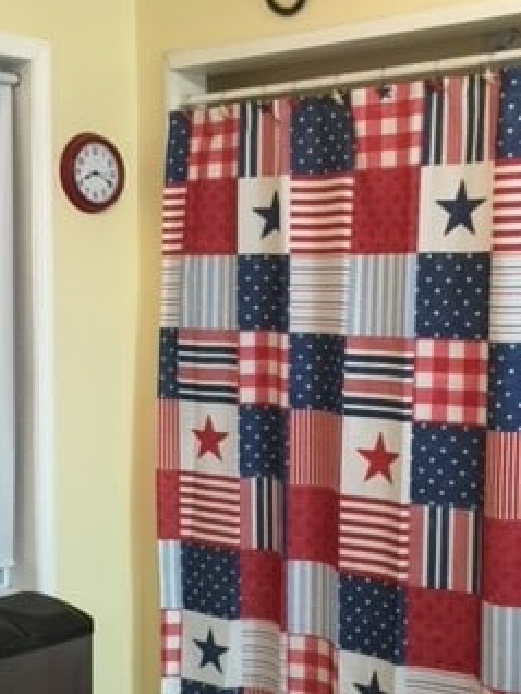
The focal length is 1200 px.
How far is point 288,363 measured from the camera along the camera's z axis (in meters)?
3.18

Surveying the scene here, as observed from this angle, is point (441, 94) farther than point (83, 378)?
No

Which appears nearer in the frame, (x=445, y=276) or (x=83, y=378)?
(x=445, y=276)

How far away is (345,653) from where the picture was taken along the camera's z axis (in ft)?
10.1

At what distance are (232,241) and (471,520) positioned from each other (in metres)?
1.02

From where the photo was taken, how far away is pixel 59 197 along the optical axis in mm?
3357

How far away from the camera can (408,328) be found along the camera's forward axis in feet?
9.62

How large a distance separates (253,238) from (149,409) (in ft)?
2.13

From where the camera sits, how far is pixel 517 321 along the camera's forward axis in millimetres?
2720

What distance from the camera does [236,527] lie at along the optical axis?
10.9ft

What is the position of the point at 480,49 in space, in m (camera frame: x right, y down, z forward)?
(0.54, -0.73, 3.02)

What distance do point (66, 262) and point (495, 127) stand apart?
4.17ft

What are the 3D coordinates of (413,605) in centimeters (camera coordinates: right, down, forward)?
(38, 64, 294)

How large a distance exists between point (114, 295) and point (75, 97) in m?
0.57

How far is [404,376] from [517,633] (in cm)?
67

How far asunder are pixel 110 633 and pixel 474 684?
1.19 metres

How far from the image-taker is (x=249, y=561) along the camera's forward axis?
3337 mm

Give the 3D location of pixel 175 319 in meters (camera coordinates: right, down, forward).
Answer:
(-0.24, -0.08, 3.42)

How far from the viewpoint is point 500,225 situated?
2741mm

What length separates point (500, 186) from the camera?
2745mm
